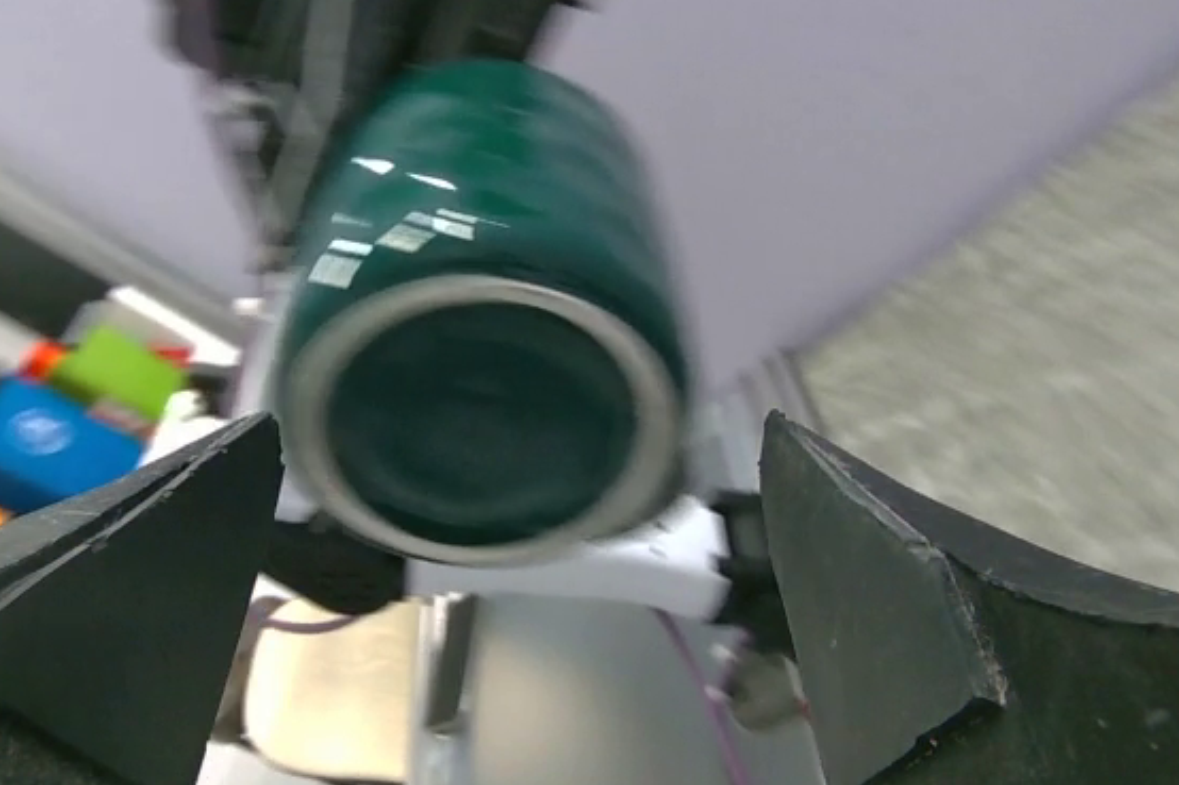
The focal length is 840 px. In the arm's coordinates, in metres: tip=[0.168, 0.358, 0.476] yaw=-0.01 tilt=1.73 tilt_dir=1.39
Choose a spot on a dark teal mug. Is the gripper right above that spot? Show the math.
Dark teal mug: pixel (490, 313)
Where the gripper would land: (516, 434)
Gap right in the picture ≈ 0.015 m, ignoring height (the point only appears left of the landing spot because of the viewpoint)
Gap up in the picture ≈ 0.003 m
Picture right, in the arm's axes = (cos(yaw), sin(yaw)) = (cos(-0.01), sin(-0.01)) = (1.000, -0.010)
Picture up, in the arm's axes = (-sin(yaw), cos(yaw)) = (0.010, 1.000)
Move = gap right × picture right + gap up × picture up = 0.015 × (1.000, -0.010) + 0.003 × (0.010, 1.000) = (0.015, 0.003) m
Target = tip + move = (0.168, 0.358) + (0.015, 0.003) = (0.183, 0.361) m
Distance to move = √(0.015² + 0.003²) = 0.015 m
Lined up (within 0.02 m)? 0.015 < 0.02, so yes
